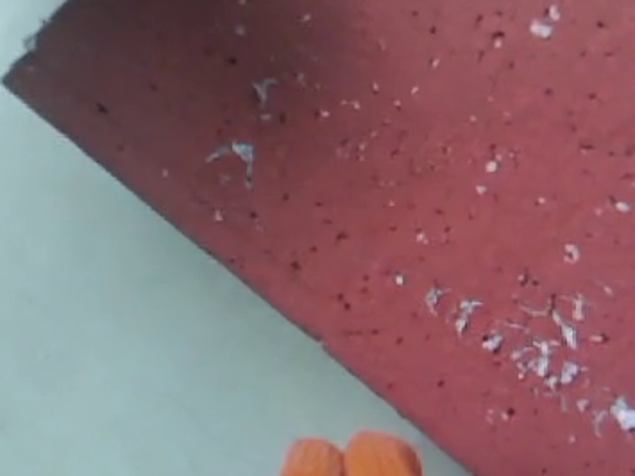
Along the camera's viewing axis, pixel [240, 238] is 171mm out.
Weighing pixel [324, 459] against pixel [278, 238] for camera distance, the nearer is pixel [324, 459].
Between pixel [528, 92] and pixel [172, 364], the nearer to the camera turns out to be pixel [528, 92].
Seen from the camera, pixel [174, 176] lies at a depth of 173mm.
